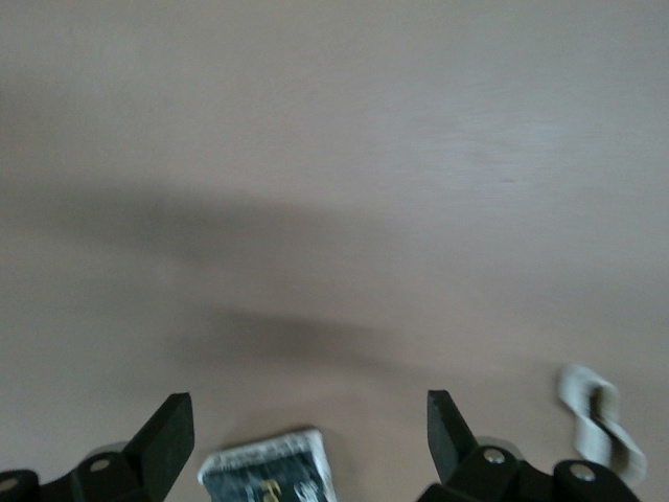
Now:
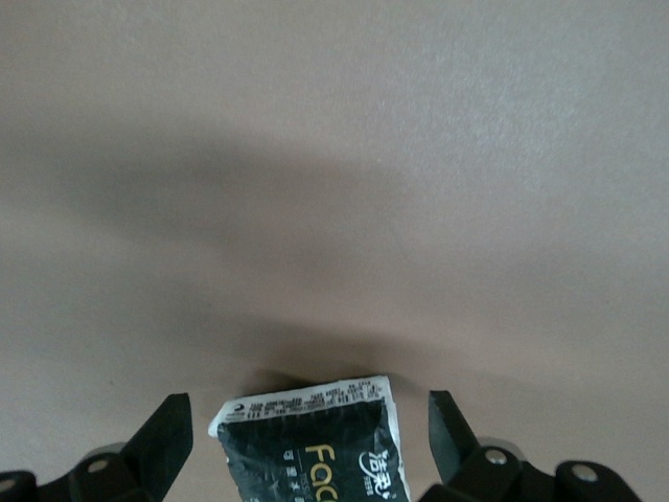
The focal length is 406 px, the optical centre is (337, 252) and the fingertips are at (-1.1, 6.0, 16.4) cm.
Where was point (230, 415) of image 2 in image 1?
[211, 468]
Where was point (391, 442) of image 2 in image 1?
[319, 478]
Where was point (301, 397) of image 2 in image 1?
[259, 449]
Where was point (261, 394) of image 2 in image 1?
[234, 448]
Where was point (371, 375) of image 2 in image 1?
[306, 429]
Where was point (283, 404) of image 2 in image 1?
[247, 453]
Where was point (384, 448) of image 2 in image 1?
[313, 481]
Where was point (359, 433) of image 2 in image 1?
[296, 473]
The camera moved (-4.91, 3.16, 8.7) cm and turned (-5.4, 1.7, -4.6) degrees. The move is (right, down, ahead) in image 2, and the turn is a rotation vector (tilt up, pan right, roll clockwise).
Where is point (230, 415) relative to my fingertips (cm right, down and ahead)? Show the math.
In image 1: (211, 468)
Lens distortion: small
With the camera's turn undone = (211, 468) rotated by (5.4, -1.7, 4.6) degrees = (188, 412)
Shift in x = 188 − 230 = -42 px
Pixels from centre = 188 − 337 = -149 px
Depth = (focal length × move right − pixels from centre × move ahead) / shift = (406 × (-4.91) − (-149) × 8.7) / (-42) = (-1993.46 − (-1296.3)) / (-42) = -697.16 / (-42) = 16.6 cm
Right of the camera = (x − centre x) × depth / focal length = (230 − 337) × 16.6 / 406 = -4.4 cm
Down from the camera = (y − centre y) × depth / focal length = (415 − 252) × 16.6 / 406 = 6.7 cm
Offset = (right, down, depth) − fingertips = (-4.4, 6.7, 16.6) − (-1.1, 6.0, 16.4) = (-3.3, 0.7, 0.2) cm
Between the fingers? maybe
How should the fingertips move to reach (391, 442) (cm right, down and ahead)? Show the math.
In image 1: (319, 478)
Lens distortion: small
With the camera's turn undone = (319, 478) rotated by (5.4, -1.7, 4.6) degrees = (292, 428)
Shift in x = 292 − 391 = -99 px
Pixels from centre = 292 − 337 = -45 px
Depth = (focal length × move right − pixels from centre × move ahead) / shift = (406 × (-4.91) − (-45) × 8.7) / (-99) = (-1993.46 − (-391.5)) / (-99) = -1601.96 / (-99) = 16.2 cm
Right of the camera = (x − centre x) × depth / focal length = (391 − 337) × 16.2 / 406 = 2.2 cm
Down from the camera = (y − centre y) × depth / focal length = (442 − 252) × 16.2 / 406 = 7.6 cm
Offset = (right, down, depth) − fingertips = (2.2, 7.6, 16.2) − (-1.1, 6.0, 16.4) = (3.3, 1.6, -0.2) cm
Between the fingers? maybe
